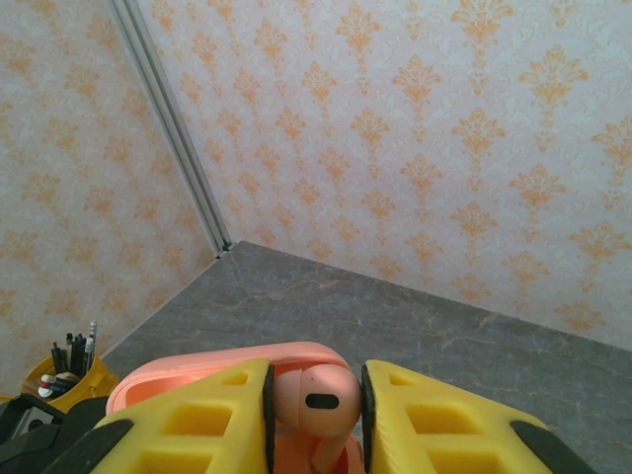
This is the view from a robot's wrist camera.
How far do the fingertips need to slide left or right to match up with the pink earbud?
0.1 centimeters left
For the gripper to line up with the pink earbud, what vertical move in the end effector's frame is needed?
0.4 centimeters down
